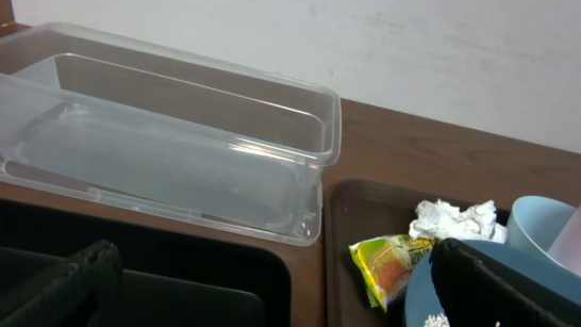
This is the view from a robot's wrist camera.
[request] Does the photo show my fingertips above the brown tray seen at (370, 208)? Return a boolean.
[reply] false
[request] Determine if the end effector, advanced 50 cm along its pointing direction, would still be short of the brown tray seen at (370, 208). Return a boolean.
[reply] false
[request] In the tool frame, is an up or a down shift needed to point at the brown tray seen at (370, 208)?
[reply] down
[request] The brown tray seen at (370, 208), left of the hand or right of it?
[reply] right
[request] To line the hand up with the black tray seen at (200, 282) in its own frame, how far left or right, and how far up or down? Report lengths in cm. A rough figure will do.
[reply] 6 cm left, 14 cm down
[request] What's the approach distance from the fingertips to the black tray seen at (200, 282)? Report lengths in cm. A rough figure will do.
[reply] about 12 cm
